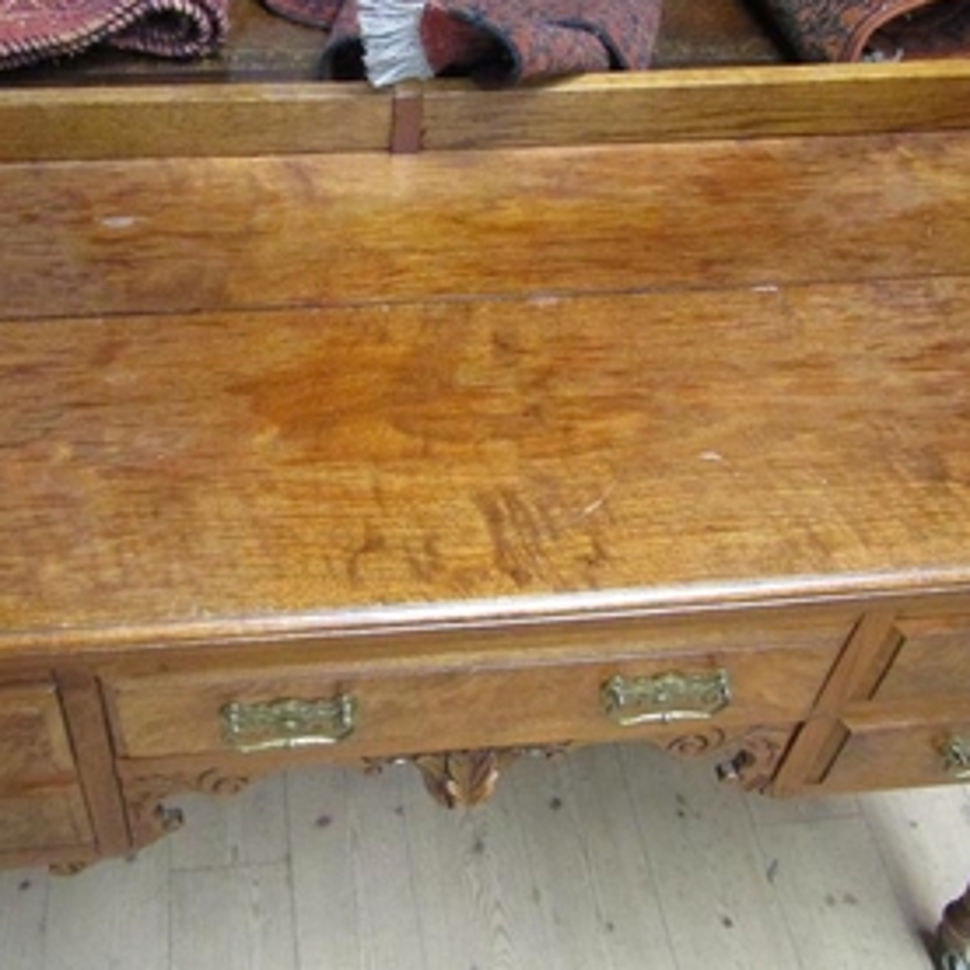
Query: From the image, estimate how long the central drawer near (x=470, y=698) really is.
Result: The object referred to as the central drawer near (x=470, y=698) is roughly 1.7 feet long.
Query: Q: distance between the background furniture near (x=264, y=50) and the central drawer near (x=470, y=698)?
Result: Taking depth into account, the background furniture near (x=264, y=50) and the central drawer near (x=470, y=698) are 2.0 feet apart.
Query: Report the depth value at the background furniture near (x=264, y=50).
Result: Looking through the camera, the background furniture near (x=264, y=50) is about 4.9 feet away.
